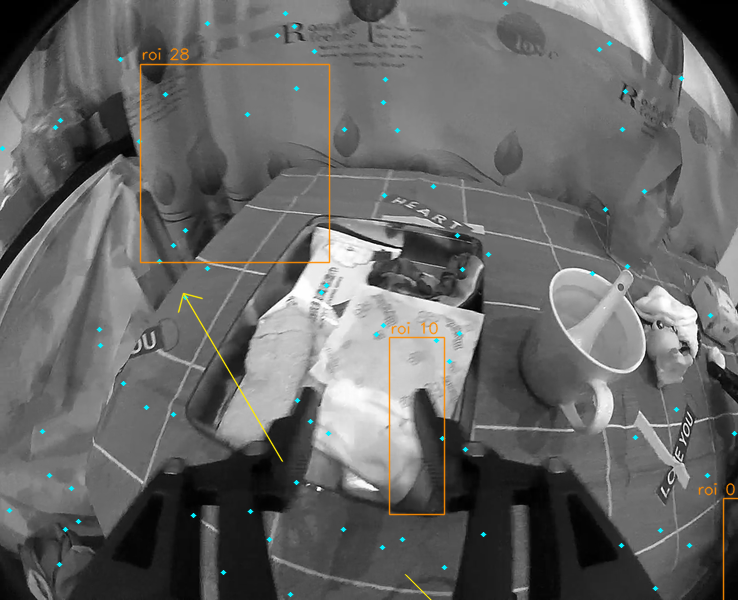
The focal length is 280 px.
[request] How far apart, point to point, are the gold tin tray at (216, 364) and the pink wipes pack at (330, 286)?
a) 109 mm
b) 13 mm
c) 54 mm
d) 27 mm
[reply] a
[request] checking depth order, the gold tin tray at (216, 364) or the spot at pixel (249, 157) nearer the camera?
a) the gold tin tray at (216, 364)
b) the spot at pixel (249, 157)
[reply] a
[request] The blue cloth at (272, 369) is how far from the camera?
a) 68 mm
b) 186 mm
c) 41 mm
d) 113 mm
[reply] b
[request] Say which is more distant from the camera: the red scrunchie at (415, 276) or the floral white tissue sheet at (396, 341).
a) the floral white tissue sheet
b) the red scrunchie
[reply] b
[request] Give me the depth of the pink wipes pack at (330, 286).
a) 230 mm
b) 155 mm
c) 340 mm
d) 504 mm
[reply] a
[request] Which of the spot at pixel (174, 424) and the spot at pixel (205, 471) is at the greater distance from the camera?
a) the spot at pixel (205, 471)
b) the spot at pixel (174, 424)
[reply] b
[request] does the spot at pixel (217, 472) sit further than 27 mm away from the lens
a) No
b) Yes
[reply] b
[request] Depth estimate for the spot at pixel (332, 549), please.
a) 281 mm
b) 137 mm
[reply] b
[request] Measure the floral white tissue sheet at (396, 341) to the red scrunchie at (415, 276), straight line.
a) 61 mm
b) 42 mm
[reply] a
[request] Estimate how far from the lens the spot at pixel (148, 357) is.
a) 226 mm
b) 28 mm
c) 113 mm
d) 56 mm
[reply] a
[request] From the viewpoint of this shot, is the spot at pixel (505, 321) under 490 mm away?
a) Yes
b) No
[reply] a
